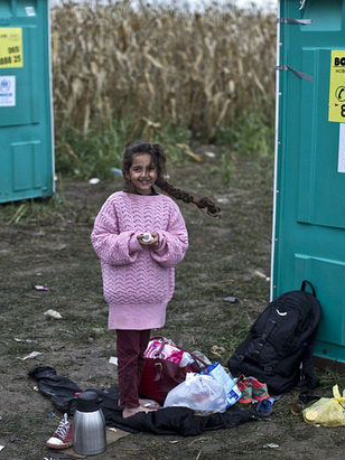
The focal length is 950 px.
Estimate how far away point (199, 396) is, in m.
5.273
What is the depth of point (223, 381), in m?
5.371
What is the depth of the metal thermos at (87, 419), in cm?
480.9
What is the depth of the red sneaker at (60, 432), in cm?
495.3
